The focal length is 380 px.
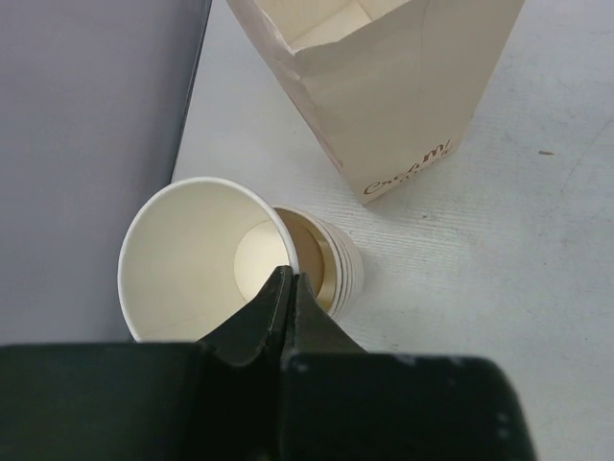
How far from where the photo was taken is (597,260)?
329 millimetres

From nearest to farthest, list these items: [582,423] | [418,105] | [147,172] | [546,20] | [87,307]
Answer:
[418,105], [582,423], [546,20], [87,307], [147,172]

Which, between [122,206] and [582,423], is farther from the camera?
[122,206]

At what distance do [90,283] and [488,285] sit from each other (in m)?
0.41

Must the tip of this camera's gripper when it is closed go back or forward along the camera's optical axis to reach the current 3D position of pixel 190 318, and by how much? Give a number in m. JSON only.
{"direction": "forward", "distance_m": 0.047}

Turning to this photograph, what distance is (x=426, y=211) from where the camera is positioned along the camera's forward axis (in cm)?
37.3

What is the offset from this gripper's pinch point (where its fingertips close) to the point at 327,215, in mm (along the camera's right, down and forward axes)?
(29, -37, 250)

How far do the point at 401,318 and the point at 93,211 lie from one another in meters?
0.34

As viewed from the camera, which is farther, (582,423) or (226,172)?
(226,172)

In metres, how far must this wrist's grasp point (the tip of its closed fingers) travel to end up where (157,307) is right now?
0.08

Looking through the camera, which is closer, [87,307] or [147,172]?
[87,307]

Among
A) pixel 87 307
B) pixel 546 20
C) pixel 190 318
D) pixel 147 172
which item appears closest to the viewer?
pixel 190 318

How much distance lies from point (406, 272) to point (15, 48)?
389 millimetres

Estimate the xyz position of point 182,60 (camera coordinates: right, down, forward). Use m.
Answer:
(-0.155, -0.222, 0.476)

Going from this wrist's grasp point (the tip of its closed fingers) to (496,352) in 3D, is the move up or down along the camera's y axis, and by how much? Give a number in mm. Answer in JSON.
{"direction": "down", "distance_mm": 91}

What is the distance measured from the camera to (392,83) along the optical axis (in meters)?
0.18

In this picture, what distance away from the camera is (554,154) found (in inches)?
13.70

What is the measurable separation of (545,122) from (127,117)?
0.43m

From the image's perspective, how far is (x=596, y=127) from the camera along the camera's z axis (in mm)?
341

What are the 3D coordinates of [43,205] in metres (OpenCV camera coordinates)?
(-0.239, -0.027, 0.341)

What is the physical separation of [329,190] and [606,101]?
0.27 m

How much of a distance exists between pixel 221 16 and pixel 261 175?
0.699 feet

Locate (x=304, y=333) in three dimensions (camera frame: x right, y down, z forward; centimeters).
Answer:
(0.0, 2.2, 8.4)

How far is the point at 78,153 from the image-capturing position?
366 mm

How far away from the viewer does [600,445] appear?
0.31 meters

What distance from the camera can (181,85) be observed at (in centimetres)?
48.0

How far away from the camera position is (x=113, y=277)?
1.433 feet
